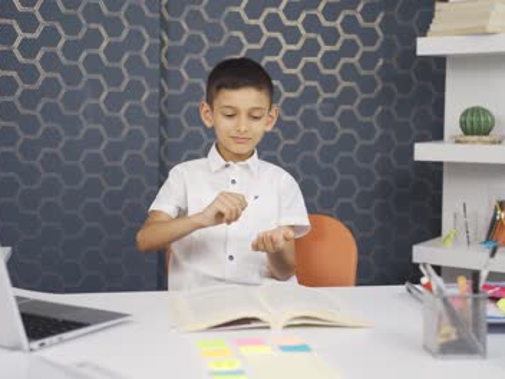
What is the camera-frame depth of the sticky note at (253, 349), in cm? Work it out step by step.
Opposite edges: (239, 351), (271, 349)
Real size across the view: about 5.1 cm
Size in pixels = sqrt((271 - 239)^2 + (351 - 349)^2) = 32 px
Focal length: about 850 px
Distance from the camera = focal length * real size / size in pixels = 850 * 5.1 / 32 = 135.5 cm
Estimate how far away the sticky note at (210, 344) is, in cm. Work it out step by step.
Opposite edges: (196, 344), (226, 342)
Real size across the view: about 4.9 cm
Size in pixels = sqrt((226 - 196)^2 + (344 - 342)^2) = 30 px
Distance from the camera = focal length * real size / size in pixels = 850 * 4.9 / 30 = 138.8 cm
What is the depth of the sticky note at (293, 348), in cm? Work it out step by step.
Opposite edges: (279, 348), (311, 348)
Real size across the view: about 5.1 cm
Size in pixels = 311 - 279 = 32 px
Distance from the camera = focal length * real size / size in pixels = 850 * 5.1 / 32 = 135.5 cm
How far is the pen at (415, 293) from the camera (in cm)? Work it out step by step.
Opposite edges: (404, 283), (423, 297)
Real size across the view: about 4.7 cm
Size in pixels = sqrt((423 - 404)^2 + (297 - 283)^2) = 24 px
Distance from the camera = focal length * real size / size in pixels = 850 * 4.7 / 24 = 166.5 cm
